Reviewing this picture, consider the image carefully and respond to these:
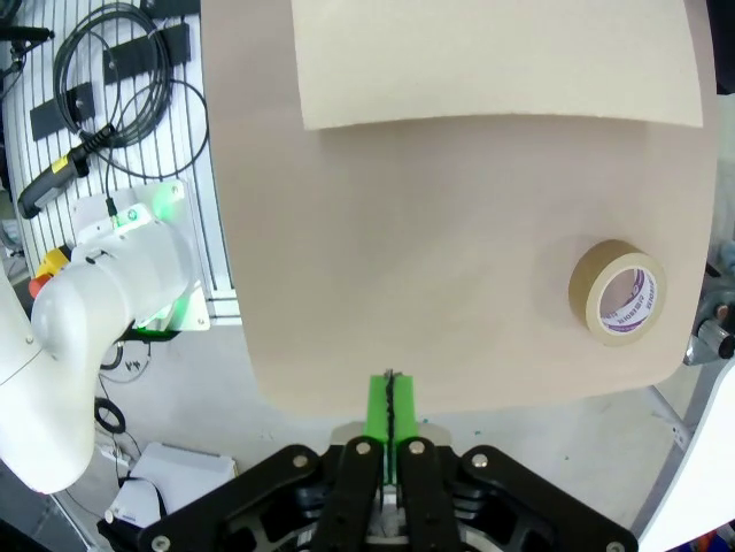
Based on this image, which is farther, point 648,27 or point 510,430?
point 510,430

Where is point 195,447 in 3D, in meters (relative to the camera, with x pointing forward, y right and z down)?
(1.733, -0.816, 0.765)

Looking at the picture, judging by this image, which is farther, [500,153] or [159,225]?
[159,225]

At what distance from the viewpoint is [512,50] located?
0.808ft

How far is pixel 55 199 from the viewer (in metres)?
0.559

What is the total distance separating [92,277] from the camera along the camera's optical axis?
1.286ft

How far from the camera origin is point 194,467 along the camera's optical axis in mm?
1620

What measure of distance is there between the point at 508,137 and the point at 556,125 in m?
0.055

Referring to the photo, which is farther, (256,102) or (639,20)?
(256,102)

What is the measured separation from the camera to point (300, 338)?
46.9cm

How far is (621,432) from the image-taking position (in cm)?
164.4

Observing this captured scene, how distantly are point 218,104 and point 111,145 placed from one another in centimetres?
27.5

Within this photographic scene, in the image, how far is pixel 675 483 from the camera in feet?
1.899

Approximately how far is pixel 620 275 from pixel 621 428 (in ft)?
5.510

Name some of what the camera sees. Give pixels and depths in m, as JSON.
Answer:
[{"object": "tape roll", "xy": [617, 291], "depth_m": 0.430}]

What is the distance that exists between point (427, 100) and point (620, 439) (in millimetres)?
2045

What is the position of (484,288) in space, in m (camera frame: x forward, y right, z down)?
(0.436, 0.127, 0.002)

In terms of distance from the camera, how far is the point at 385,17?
242mm
